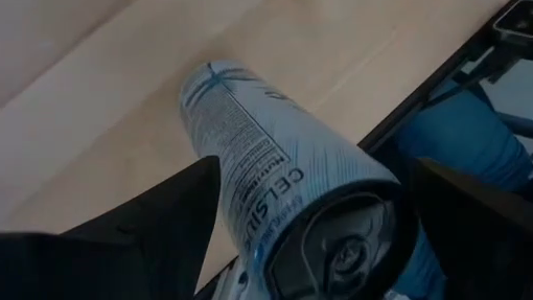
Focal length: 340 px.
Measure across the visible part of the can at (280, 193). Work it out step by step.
True size ≈ 5.5 cm
Edge pixels: (239, 251), (327, 128)
Size in the image = √((327 - 239)² + (251 - 128)²) = 151 px
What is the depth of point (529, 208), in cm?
7.3
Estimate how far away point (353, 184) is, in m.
0.10
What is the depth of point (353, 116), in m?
0.30
